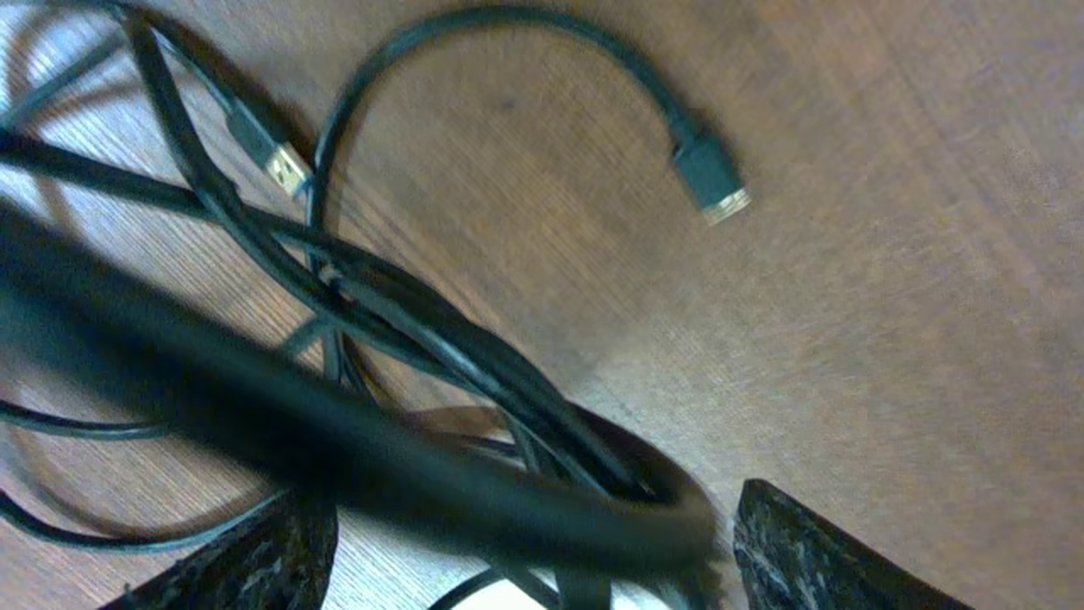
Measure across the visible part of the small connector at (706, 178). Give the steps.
Actual size ≈ 1.6 cm
Edges: (689, 188), (734, 164)
Apparent size = √((734 - 689)² + (188 - 164)²) = 51 px
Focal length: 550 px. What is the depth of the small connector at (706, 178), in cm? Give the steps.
Depth = focal length × actual size / apparent size = 550 × 1.6 / 51 = 17.3 cm
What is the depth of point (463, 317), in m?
0.177
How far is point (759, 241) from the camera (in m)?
0.186
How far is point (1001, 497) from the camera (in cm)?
20.4
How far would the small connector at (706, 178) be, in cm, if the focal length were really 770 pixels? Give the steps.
Depth = focal length × actual size / apparent size = 770 × 1.6 / 51 = 24.2 cm
